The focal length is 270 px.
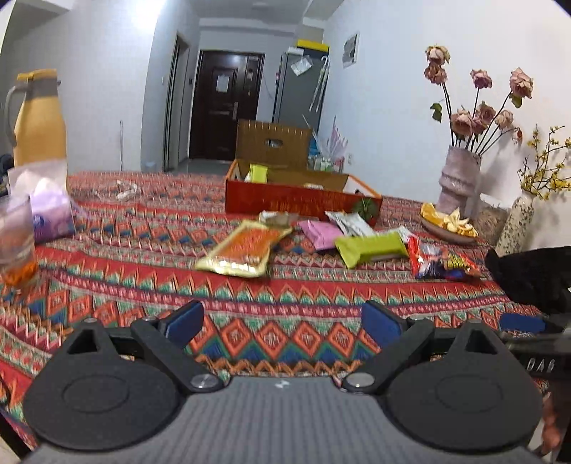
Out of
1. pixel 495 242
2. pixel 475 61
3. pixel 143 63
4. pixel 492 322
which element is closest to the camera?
pixel 492 322

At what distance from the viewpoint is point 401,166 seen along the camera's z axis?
1.296m

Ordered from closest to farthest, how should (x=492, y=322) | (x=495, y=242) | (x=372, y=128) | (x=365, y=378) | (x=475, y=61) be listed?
1. (x=365, y=378)
2. (x=492, y=322)
3. (x=495, y=242)
4. (x=475, y=61)
5. (x=372, y=128)

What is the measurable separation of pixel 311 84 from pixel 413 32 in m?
1.907

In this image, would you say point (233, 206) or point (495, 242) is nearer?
point (233, 206)

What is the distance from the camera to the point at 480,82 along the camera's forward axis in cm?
45.4

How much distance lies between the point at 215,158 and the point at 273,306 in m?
4.792

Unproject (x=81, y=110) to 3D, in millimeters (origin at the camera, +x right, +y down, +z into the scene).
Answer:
(-2270, -1430, 2082)

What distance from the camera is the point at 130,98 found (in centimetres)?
216.7

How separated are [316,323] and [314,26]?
4039 mm

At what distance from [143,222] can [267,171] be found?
0.347m

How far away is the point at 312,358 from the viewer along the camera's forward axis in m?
0.227

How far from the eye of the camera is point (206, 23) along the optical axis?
130.54 inches

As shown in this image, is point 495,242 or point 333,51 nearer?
point 495,242

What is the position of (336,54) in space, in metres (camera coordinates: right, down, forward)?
(0.581, -2.024, 2.395)

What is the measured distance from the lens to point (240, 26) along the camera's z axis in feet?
11.276

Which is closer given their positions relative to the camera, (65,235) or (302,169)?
(65,235)

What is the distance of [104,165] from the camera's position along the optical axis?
2422mm

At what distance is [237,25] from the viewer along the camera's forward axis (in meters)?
3.417

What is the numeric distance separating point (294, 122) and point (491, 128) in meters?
2.616

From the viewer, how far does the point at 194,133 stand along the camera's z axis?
14.451 ft

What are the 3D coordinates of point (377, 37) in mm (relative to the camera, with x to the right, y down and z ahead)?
(682, -1451, 1442)
